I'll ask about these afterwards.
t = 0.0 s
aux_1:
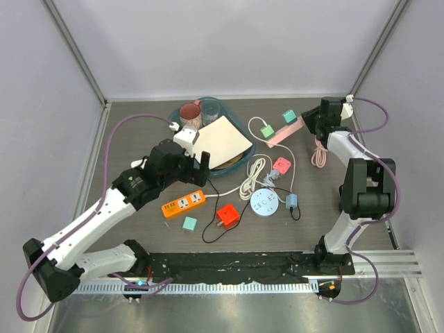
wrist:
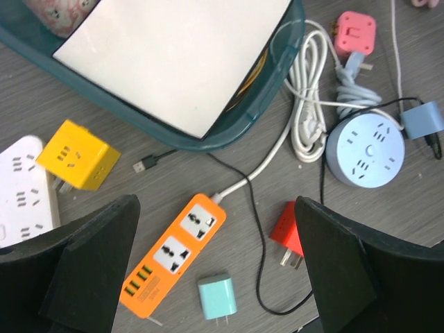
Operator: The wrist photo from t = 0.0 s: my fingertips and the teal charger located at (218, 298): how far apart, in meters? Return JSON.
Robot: {"result_m": 0.22}
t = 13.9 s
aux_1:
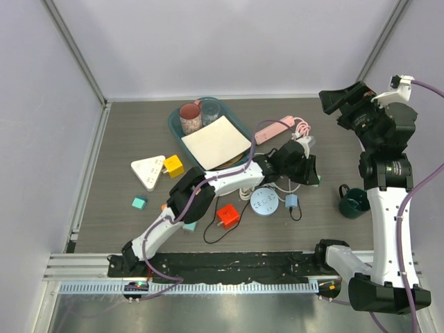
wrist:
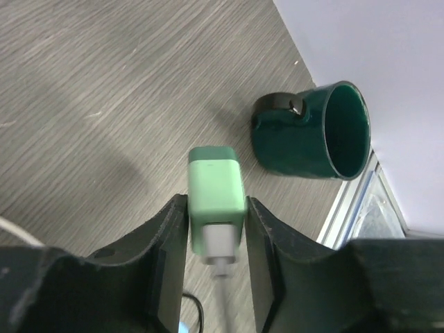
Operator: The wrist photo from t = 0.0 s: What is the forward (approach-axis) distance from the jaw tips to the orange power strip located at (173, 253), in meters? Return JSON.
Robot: {"result_m": 0.05}
